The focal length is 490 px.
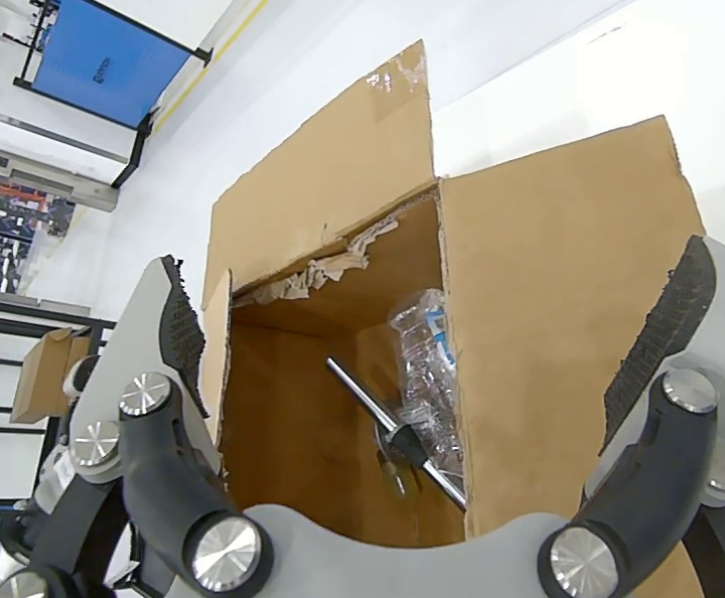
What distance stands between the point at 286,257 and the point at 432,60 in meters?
1.416

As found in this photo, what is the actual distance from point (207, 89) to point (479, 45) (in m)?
2.664

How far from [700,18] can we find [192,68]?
4.265 m

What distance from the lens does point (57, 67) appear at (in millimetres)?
3969

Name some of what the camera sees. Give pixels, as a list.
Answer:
- thin metal rod (366, 395)
- crumpled clear plastic bottle (424, 379)

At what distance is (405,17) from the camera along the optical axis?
5.688ft

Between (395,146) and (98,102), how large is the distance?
497.4 cm

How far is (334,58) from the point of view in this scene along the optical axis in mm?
2099

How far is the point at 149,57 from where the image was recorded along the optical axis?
3798 mm

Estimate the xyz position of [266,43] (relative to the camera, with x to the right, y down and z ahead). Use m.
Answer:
(-0.614, -1.525, 2.797)

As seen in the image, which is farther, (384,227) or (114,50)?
(114,50)

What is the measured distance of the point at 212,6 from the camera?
3277mm

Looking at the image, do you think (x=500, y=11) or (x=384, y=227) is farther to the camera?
(x=500, y=11)

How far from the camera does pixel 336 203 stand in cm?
36.5

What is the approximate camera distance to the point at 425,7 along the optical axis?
1.645 m

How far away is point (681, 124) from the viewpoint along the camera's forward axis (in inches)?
12.16

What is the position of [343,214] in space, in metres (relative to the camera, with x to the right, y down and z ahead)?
(-0.017, -0.061, 0.356)
